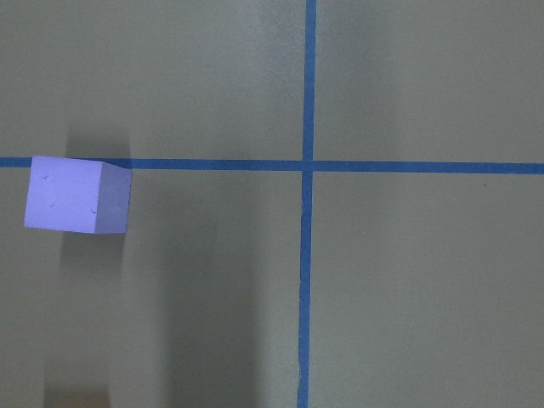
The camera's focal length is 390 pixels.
[INFO] point-to-point distance the spot at pixel [287, 371]–the spot at pixel [487, 270] (inches): 8.2
[INFO] line length the spot at pixel [201, 230] to the spot at pixel [252, 344] (inches): 4.6
[INFO] the spot at pixel [487, 270] depth estimate (inches): 14.2
